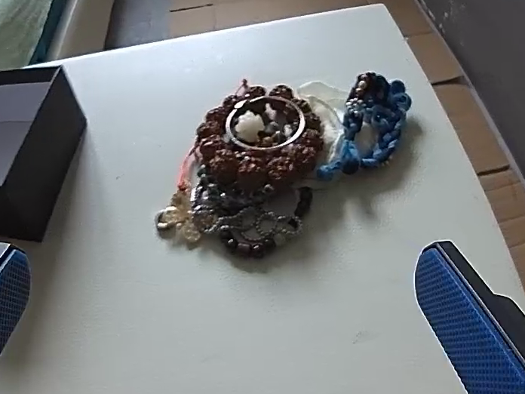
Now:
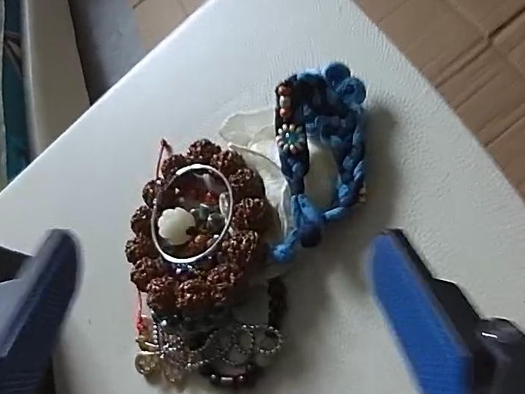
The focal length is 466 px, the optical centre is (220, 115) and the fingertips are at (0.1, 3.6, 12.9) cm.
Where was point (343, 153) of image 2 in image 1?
[386, 131]
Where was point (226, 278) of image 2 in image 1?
[285, 165]
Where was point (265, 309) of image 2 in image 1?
[293, 206]
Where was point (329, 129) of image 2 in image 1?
[381, 114]
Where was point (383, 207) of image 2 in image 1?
[398, 173]
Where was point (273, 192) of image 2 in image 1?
[329, 134]
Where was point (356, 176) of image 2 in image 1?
[389, 147]
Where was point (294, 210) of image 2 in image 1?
[343, 148]
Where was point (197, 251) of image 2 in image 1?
[263, 146]
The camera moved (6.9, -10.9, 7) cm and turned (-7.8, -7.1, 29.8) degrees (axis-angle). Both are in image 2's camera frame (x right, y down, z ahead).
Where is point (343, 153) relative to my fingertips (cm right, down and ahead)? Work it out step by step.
Same point in image 1: (386, 131)
Lens distortion: small
Corrected for the turn = (386, 131) rotated by (7.8, 7.1, -29.8) degrees = (423, -37)
Parallax in y = -37 - 153 = -190 px
Pixels from centre = -37 - 115 = -152 px
Depth = (focal length × move down - pixels from centre × move ahead) / parallax = (466 × (-10.9) - (-152) × 7) / (-190) = (-5079.4 - (-1064)) / (-190) = -4015.4 / (-190) = 21.1 cm
Right of the camera = (x - centre x) × depth / focal length = (343 - 220) × 21.1 / 466 = 5.6 cm
Down from the camera = (y - centre y) × depth / focal length = (153 - 115) × 21.1 / 466 = 1.7 cm
From the fingertips = (right, down, depth) - fingertips = (5.6, 1.7, 21.1) - (0.1, 3.6, 12.9) = (5.5, -1.9, 8.2) cm
If I closed now, would that point be between the fingertips? no
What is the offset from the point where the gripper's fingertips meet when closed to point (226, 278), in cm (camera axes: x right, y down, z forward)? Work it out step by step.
Same point in image 1: (285, 165)
Lens distortion: small
Corrected for the turn = (285, 165) rotated by (7.8, 7.1, -29.8) degrees = (343, 50)
Parallax in y = 50 - 278 = -228 px
Pixels from centre = 50 - 115 = -65 px
Depth = (focal length × move down - pixels from centre × move ahead) / parallax = (466 × (-10.9) - (-65) × 7) / (-228) = (-5079.4 - (-455)) / (-228) = -4624.4 / (-228) = 20.3 cm
Right of the camera ≈ 0.3 cm
Down from the camera ≈ 7.4 cm
From the fingertips = (right, down, depth) - fingertips = (0.3, 7.4, 20.3) - (0.1, 3.6, 12.9) = (0.2, 3.8, 7.4) cm
If I closed now, would that point be between the fingertips? no
